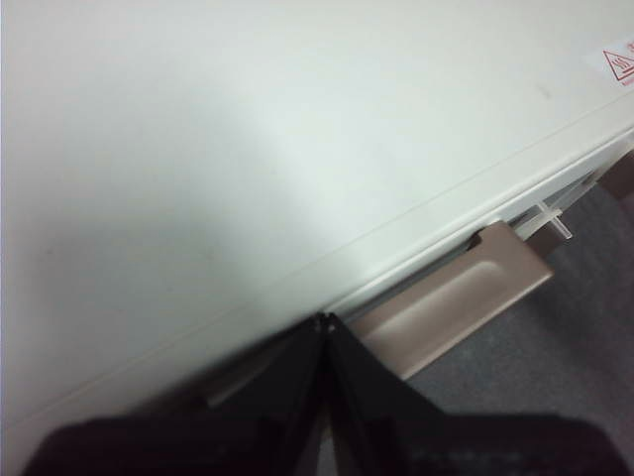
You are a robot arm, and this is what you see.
Judging by depth only, is the handle at (451, 302) nearer to the viewer than the point at (194, 335)? Nope
is the camera less than 20 cm away from the point at (34, 345) Yep
Is the point at (105, 106) or is the point at (303, 316) the farther one from the camera? The point at (105, 106)
